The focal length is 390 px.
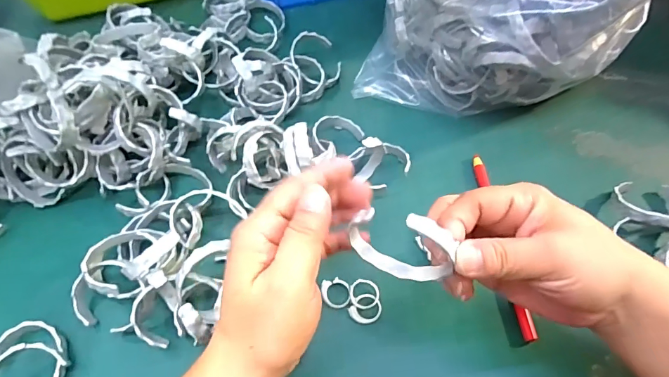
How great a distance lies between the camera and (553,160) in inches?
14.71

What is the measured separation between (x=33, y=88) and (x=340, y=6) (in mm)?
349

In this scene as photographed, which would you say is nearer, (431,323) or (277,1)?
(431,323)

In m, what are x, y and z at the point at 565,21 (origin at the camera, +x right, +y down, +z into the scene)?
(0.181, -0.131, 0.307)

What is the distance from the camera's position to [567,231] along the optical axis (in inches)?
7.93

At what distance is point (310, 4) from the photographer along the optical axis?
50.5 cm

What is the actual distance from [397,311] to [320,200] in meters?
0.141

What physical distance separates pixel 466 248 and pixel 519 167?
19.9 cm

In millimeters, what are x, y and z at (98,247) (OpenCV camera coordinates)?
(-178, 45, 296)

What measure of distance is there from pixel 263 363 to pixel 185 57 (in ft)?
1.019

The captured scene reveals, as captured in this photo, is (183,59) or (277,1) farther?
(277,1)

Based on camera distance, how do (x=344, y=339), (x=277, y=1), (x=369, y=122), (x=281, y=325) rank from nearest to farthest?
(x=281, y=325) → (x=344, y=339) → (x=369, y=122) → (x=277, y=1)

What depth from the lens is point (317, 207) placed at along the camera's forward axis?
0.666 feet

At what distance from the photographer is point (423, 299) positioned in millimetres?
306

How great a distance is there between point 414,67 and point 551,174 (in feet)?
0.559

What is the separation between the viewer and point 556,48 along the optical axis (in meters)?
0.329

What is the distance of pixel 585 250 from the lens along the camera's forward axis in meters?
0.199

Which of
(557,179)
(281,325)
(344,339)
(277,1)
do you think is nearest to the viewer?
(281,325)

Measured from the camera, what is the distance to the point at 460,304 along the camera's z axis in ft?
0.996

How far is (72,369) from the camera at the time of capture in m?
0.281

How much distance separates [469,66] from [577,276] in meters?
0.213

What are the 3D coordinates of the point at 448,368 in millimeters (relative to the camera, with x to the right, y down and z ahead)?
(82, 129, 282)

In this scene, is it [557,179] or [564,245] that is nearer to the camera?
[564,245]
